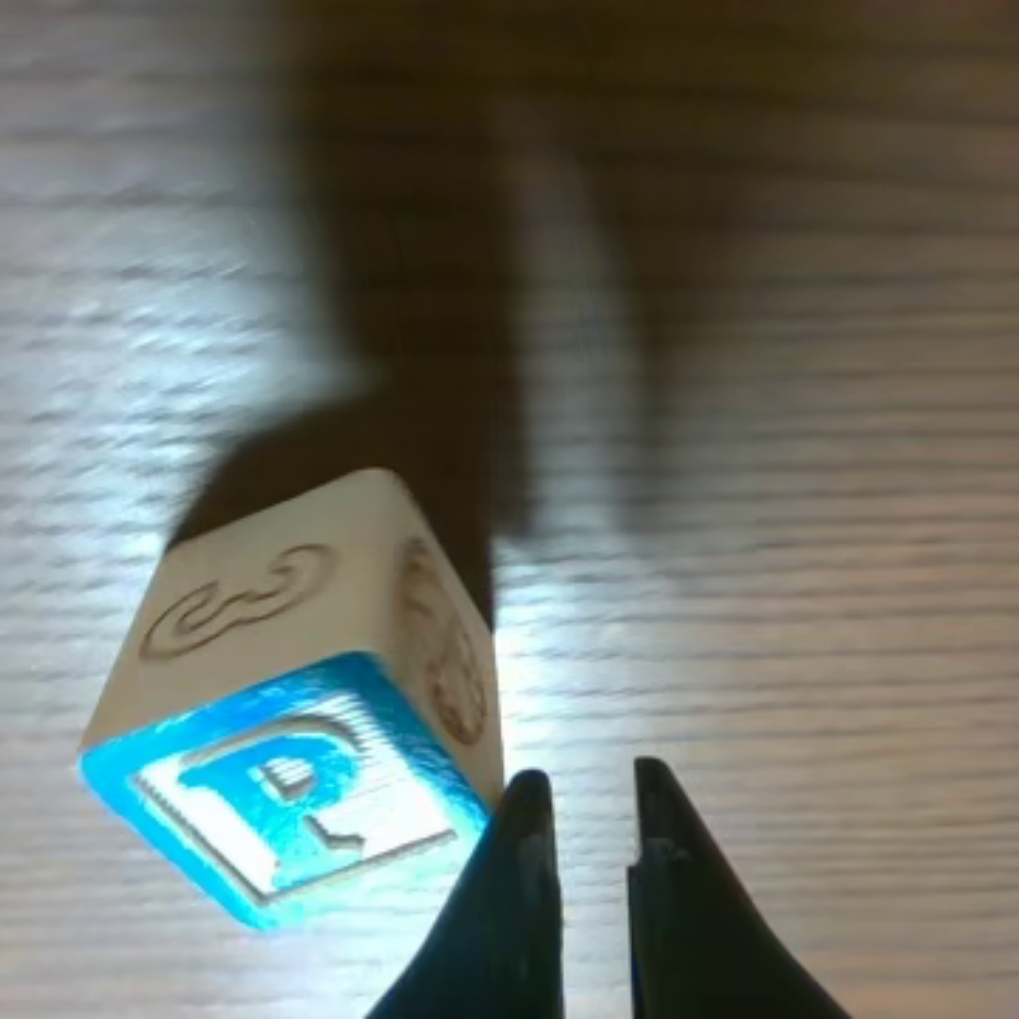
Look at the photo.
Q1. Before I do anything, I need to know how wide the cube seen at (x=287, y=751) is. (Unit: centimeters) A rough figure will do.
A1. Approx. 4 centimeters.

